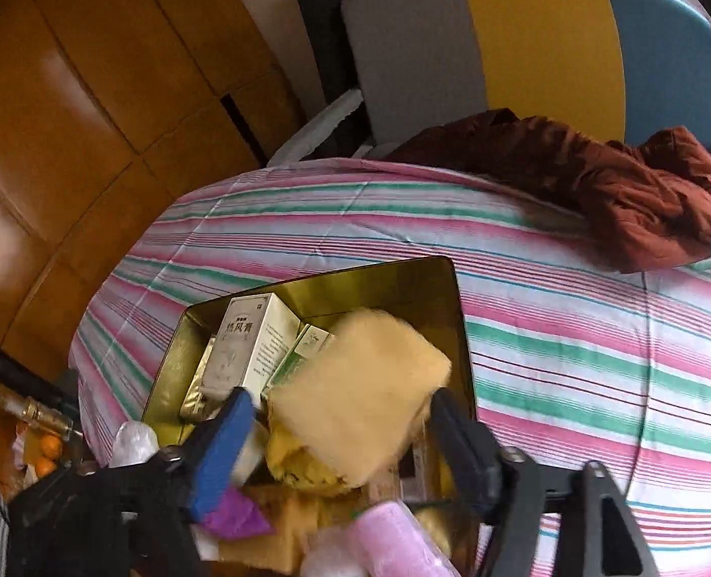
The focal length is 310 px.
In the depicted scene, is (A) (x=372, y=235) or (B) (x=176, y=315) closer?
(A) (x=372, y=235)

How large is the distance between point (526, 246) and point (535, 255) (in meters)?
0.01

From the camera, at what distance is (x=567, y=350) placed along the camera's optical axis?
193 mm

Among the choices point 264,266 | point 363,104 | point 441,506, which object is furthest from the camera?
point 363,104

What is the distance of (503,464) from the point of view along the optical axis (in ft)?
0.22

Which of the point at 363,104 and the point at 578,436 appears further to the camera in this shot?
the point at 363,104

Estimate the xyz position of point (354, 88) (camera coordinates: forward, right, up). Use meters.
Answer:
(0.843, 0.005, 0.637)

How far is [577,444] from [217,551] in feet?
0.85

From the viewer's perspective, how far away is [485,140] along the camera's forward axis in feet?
1.21

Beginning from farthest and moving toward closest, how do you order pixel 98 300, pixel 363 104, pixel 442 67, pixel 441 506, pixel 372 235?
pixel 363 104, pixel 442 67, pixel 98 300, pixel 372 235, pixel 441 506

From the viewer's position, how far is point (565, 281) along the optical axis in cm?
22.7

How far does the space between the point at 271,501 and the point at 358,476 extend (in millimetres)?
83

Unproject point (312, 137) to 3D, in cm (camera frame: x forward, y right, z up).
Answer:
(69.4, -10.0, 37.0)

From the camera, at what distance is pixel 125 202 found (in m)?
0.72

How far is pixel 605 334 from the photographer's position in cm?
18.7

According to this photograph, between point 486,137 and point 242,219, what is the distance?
15.80 inches

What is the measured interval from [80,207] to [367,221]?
2.703 ft

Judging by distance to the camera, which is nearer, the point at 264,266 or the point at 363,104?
the point at 264,266

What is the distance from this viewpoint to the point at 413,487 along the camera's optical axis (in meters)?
0.15

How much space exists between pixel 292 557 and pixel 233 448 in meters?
0.11

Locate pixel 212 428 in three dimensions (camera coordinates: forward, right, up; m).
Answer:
(0.082, -0.044, -0.043)

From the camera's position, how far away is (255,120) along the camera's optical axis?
1065mm

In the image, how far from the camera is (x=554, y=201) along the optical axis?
10.74 inches
